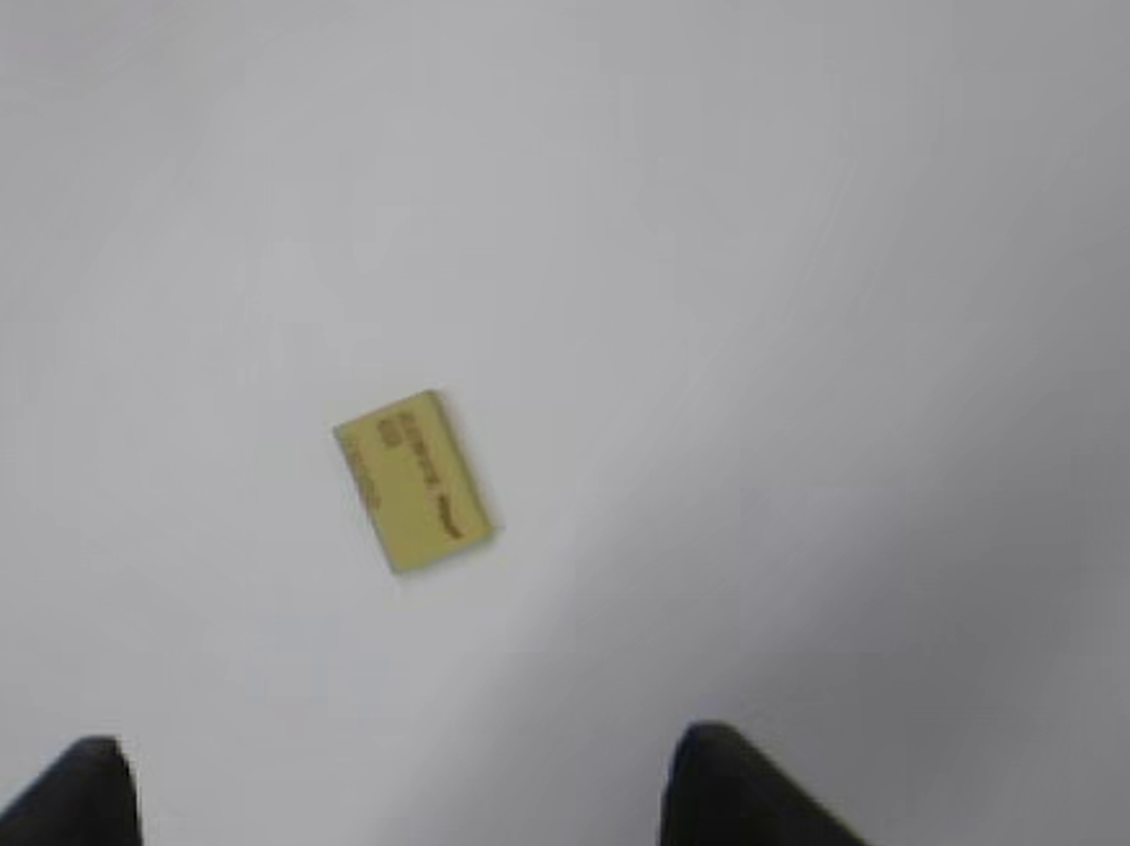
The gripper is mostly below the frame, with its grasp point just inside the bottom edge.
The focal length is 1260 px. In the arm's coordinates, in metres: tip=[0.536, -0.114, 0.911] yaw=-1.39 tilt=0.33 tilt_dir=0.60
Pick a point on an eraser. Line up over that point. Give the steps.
Eraser: pixel (411, 481)
Going straight down, the gripper lands at: (481, 605)
Offset right in the image ≈ -0.014 m
Offset up in the image ≈ 0.026 m
Image right, in the arm's axes = (cos(yaw), sin(yaw)) = (cos(-1.39), sin(-1.39)) = (0.180, -0.984)
Image up, in the arm's axes = (-sin(yaw), cos(yaw)) = (0.984, 0.180)
Move = offset right · image right + offset up · image up = -0.014 · (0.180, -0.984) + 0.026 · (0.984, 0.180) = (0.023, 0.018) m
Target = tip + move = (0.536, -0.114) + (0.023, 0.018) = (0.559, -0.096) m
Length of the move = √(0.023² + 0.018²) = 0.029 m
Already lined up (within 0.02 m)? 0.029 ≥ 0.02, so no
